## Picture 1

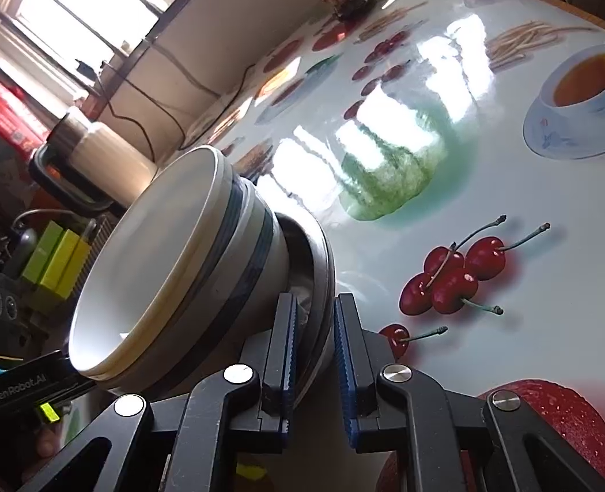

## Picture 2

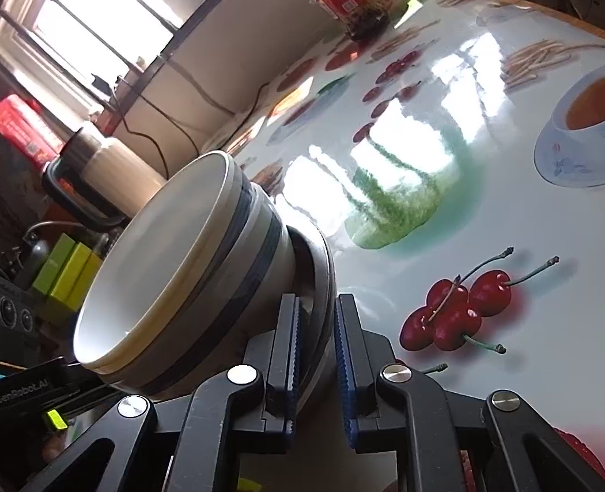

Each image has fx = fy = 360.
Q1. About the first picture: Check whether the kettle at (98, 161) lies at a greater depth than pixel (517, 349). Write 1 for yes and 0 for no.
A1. 1

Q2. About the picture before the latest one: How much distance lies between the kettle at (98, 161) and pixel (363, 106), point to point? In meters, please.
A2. 0.515

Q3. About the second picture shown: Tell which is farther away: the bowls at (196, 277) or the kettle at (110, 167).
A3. kettle

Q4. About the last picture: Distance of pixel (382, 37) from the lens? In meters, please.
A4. 0.364

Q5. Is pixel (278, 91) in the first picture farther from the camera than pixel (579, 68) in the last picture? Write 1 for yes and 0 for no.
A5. 1

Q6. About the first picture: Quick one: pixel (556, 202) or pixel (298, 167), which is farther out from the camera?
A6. pixel (298, 167)

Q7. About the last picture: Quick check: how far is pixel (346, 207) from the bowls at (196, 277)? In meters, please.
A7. 0.136

